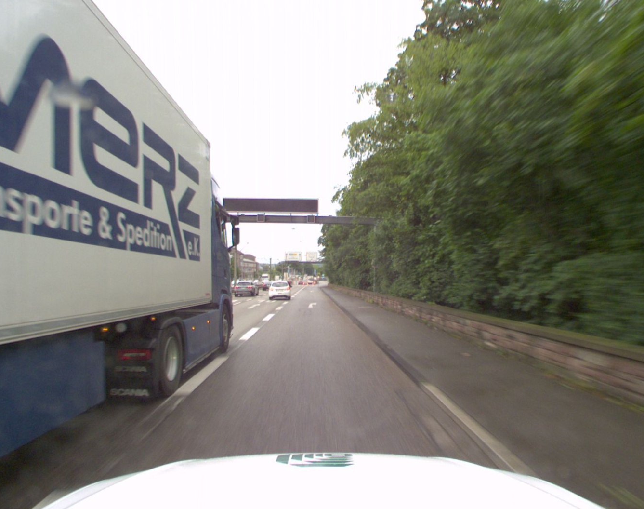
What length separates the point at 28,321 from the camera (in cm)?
314

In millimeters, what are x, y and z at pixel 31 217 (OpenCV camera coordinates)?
(-2046, -250, 3232)

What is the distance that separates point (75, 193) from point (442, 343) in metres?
8.48

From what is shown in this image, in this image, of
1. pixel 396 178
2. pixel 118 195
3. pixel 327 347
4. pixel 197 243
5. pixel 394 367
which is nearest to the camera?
pixel 118 195

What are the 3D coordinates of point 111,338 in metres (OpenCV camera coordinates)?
(-2.24, 0.88, 4.82)

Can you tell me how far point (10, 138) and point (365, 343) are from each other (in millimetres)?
9190

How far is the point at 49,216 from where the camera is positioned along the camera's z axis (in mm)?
3488

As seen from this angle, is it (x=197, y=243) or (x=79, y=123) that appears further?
(x=197, y=243)

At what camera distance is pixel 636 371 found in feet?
17.1

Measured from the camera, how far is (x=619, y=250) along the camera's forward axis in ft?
20.3

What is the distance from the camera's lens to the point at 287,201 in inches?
1246

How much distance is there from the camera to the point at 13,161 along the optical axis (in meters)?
3.04

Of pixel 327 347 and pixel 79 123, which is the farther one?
pixel 327 347

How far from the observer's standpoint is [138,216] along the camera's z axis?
17.0ft

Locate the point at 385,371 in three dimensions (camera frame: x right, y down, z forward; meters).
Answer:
(1.03, 1.91, 7.66)

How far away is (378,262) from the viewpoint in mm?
26255

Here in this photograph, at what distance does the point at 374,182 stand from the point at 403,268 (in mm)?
4316

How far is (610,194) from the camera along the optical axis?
6.94 m

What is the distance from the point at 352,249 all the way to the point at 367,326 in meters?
27.8

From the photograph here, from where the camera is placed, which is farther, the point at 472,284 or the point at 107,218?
the point at 472,284

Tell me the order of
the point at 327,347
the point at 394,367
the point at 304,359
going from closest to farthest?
the point at 394,367 → the point at 304,359 → the point at 327,347

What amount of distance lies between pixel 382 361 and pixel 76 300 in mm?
5959

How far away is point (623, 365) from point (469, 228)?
321 inches
